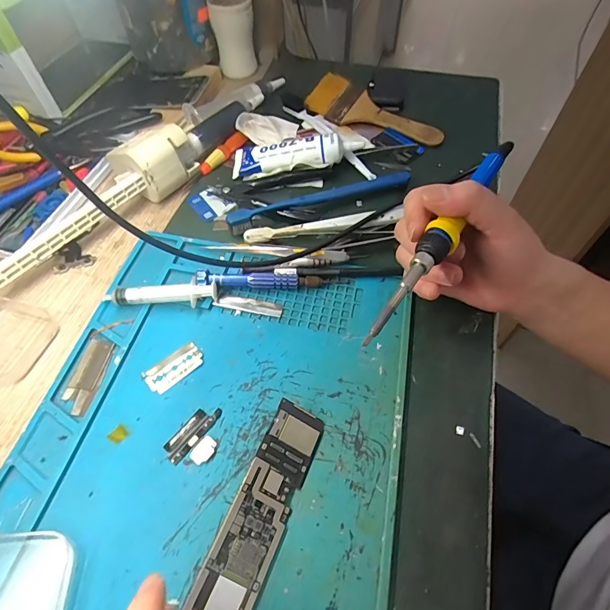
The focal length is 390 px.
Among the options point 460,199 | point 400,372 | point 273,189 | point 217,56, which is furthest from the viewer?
point 217,56

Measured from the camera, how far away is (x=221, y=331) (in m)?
0.30

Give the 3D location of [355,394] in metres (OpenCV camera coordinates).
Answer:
(0.036, 0.063, 0.272)

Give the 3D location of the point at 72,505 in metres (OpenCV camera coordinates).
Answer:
(-0.142, 0.122, 0.236)

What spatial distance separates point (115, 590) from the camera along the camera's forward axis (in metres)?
0.21

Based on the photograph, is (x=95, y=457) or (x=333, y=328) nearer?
(x=95, y=457)

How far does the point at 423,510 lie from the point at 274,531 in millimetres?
89

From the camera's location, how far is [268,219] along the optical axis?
36.9 centimetres

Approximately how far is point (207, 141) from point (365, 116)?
0.18 meters

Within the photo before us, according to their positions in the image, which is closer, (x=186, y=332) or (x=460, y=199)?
(x=460, y=199)

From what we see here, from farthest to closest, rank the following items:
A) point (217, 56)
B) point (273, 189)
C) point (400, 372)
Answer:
point (217, 56)
point (273, 189)
point (400, 372)

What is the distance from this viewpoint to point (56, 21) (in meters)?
0.55

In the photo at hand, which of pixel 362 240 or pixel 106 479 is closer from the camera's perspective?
pixel 106 479

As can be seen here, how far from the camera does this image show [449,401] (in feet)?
0.88

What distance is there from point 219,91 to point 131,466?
18.00 inches

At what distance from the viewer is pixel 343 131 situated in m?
0.43

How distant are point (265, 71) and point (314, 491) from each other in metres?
0.54

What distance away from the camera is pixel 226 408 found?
0.883ft

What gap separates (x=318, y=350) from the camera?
29.1 centimetres

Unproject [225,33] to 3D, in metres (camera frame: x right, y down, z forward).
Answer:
(-0.098, -0.335, 0.478)

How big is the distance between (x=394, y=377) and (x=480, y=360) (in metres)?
0.07

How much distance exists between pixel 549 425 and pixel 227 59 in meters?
0.63

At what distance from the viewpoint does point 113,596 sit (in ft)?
0.70
